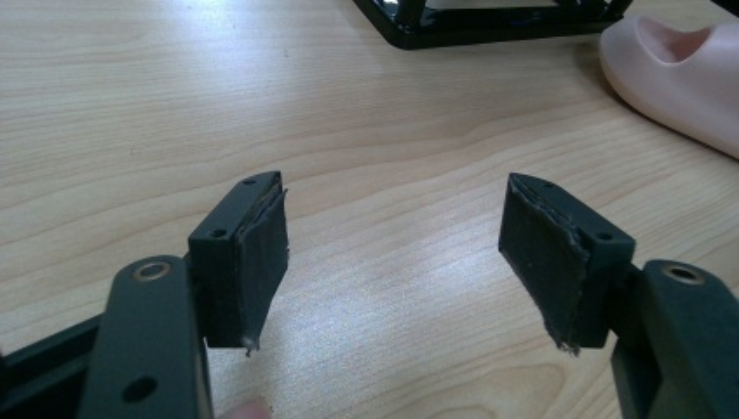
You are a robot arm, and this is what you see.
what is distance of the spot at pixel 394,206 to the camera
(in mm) 177 millimeters
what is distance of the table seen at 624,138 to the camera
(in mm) 256 millimeters
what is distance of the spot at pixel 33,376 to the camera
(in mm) 60 millimeters
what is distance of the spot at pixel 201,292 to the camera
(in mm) 75 millimeters
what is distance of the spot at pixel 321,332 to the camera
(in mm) 135 millimeters
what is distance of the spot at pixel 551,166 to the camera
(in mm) 221 millimeters
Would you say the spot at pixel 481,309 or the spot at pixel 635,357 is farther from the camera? the spot at pixel 481,309
